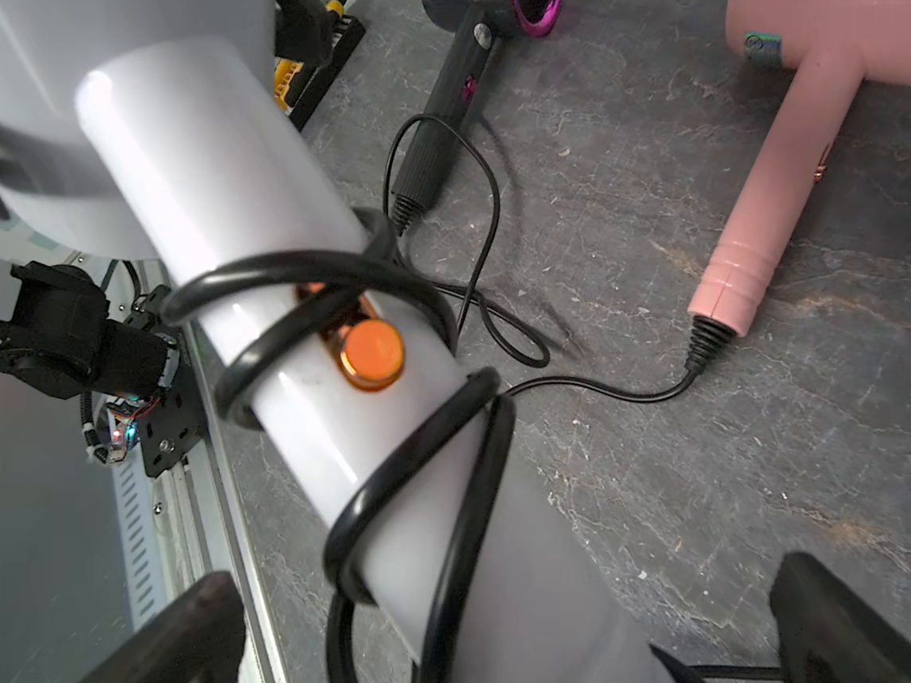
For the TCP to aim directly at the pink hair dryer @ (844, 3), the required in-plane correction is 7 inches right and 4 inches up.
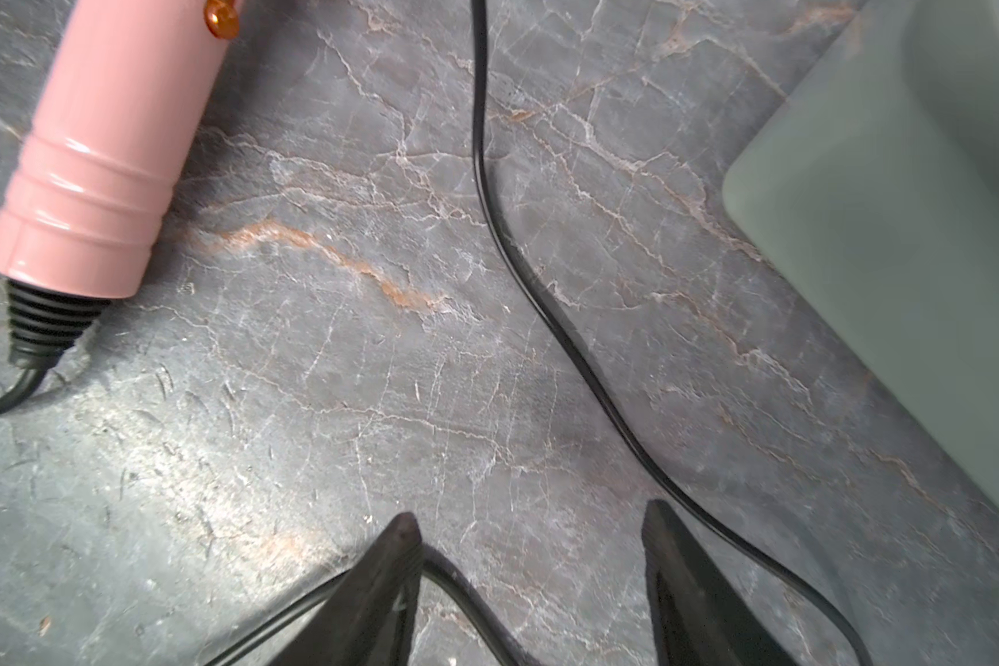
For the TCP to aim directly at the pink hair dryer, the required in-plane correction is 5 inches left and 4 inches up.
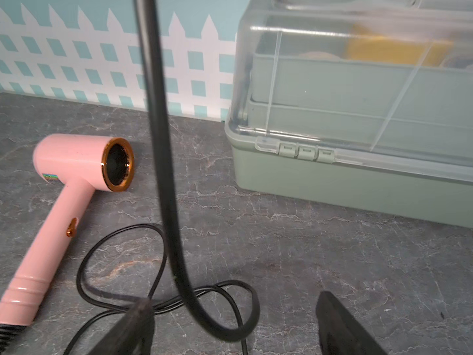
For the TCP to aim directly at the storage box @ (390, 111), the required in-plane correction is 6 inches right and 2 inches up.
